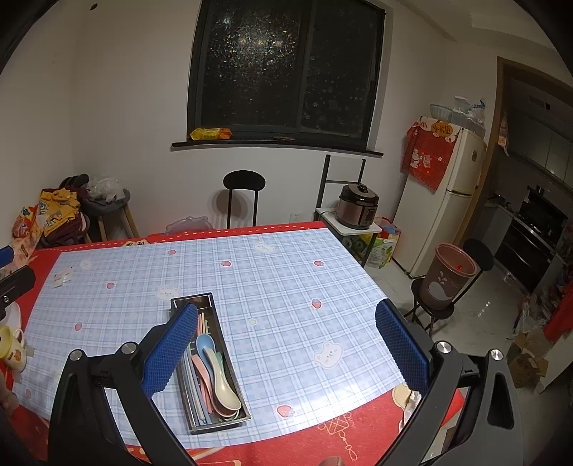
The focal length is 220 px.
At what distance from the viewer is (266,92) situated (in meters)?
1.226

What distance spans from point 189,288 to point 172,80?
3.887ft

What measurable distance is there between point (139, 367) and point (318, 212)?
1683 millimetres

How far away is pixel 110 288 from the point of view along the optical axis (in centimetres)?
44.8

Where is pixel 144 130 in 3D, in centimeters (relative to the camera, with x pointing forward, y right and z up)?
(100.2, -83.6, 64.1)

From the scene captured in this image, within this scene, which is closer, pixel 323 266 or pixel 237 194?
pixel 323 266

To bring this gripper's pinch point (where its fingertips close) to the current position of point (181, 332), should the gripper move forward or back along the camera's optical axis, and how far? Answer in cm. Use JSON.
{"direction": "back", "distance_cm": 3.9}

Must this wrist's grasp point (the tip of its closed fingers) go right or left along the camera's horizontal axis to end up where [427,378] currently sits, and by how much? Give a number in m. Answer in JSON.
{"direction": "right", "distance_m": 0.050}

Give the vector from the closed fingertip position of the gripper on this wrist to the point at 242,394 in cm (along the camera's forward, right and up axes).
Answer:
(15.5, -6.9, -21.4)

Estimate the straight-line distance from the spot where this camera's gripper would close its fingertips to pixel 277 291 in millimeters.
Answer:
423

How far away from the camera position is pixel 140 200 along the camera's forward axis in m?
1.201

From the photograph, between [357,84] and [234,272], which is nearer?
[234,272]

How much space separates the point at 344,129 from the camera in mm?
1581

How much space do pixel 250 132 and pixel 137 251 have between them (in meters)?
1.078

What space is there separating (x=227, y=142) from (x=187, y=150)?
253 millimetres

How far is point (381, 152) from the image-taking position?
64.25 inches

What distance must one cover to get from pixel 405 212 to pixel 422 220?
8.30 inches

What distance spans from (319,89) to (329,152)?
49.0 cm

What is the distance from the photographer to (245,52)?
101.6 centimetres

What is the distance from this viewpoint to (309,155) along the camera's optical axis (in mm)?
1461

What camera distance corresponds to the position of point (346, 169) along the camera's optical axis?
63.74 inches

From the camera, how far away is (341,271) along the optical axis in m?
0.628

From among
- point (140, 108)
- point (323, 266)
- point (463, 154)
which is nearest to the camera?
point (323, 266)

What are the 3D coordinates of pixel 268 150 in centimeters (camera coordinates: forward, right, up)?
(134.9, -10.6, 57.2)

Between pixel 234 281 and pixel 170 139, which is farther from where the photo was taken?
pixel 170 139

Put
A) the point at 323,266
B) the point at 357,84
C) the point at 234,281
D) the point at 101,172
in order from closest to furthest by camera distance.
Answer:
the point at 234,281 < the point at 323,266 < the point at 101,172 < the point at 357,84

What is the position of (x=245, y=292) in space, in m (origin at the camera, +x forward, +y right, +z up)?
(0.525, -0.098, -0.132)
